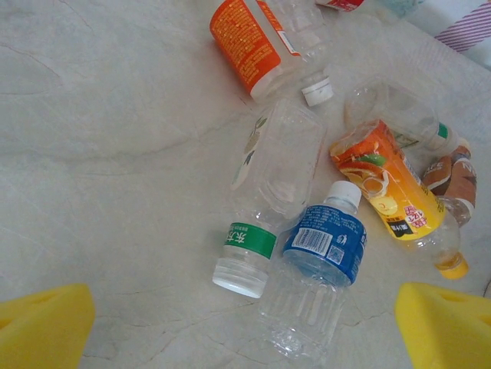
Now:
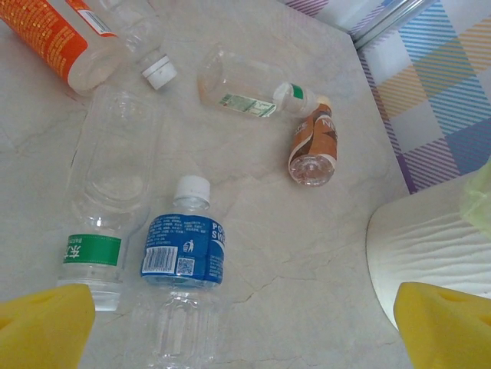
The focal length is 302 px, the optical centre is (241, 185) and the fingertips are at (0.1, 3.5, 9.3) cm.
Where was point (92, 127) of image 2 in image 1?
[271, 133]
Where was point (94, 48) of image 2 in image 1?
[284, 65]
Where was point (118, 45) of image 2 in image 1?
[300, 64]
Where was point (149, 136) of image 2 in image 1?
[313, 149]
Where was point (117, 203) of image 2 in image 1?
[282, 204]
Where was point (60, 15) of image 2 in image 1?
[264, 34]
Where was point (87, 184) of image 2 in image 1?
[263, 182]
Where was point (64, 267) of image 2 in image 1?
[225, 248]
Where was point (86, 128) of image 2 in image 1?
[264, 132]
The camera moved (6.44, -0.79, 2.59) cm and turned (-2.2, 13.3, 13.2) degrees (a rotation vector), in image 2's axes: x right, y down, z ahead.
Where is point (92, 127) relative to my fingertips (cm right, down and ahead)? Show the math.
In image 1: (271, 133)
Lens distortion: small
Corrected for the turn = (271, 133) rotated by (2.2, -13.3, -13.2) degrees = (187, 123)
Shift in x = 187 − 92 = 95 px
Pixels from centre = 187 − 241 = -54 px
Depth = (focal length × move right − pixels from centre × move ahead) / shift = (302 × 6.44 − (-54) × 2.59) / 95 = (1944.88 − (-139.86)) / 95 = 2084.74 / 95 = 21.9 cm
Right of the camera = (x − centre x) × depth / focal length = (92 − 241) × 21.9 / 302 = -10.8 cm
Down from the camera = (y − centre y) × depth / focal length = (127 − 185) × 21.9 / 302 = -4.2 cm
Offset = (right, down, depth) − fingertips = (-10.8, -4.2, 21.9) − (0.1, 3.5, 9.3) = (-10.9, -7.7, 12.6) cm
Would the fingertips close on that exact spot? no
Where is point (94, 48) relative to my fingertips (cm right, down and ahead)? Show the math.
In image 1: (284, 65)
Lens distortion: small
Corrected for the turn = (284, 65) rotated by (2.2, -13.3, -13.2) degrees = (184, 52)
Shift in x = 184 − 94 = 90 px
Pixels from centre = 184 − 241 = -57 px
Depth = (focal length × move right − pixels from centre × move ahead) / shift = (302 × 6.44 − (-57) × 2.59) / 90 = (1944.88 − (-147.63)) / 90 = 2092.51 / 90 = 23.3 cm
Right of the camera = (x − centre x) × depth / focal length = (94 − 241) × 23.3 / 302 = -11.3 cm
Down from the camera = (y − centre y) × depth / focal length = (48 − 185) × 23.3 / 302 = -10.6 cm
Offset = (right, down, depth) − fingertips = (-11.3, -10.6, 23.3) − (0.1, 3.5, 9.3) = (-11.4, -14.1, 14.0) cm
Would the fingertips close on that exact spot? no
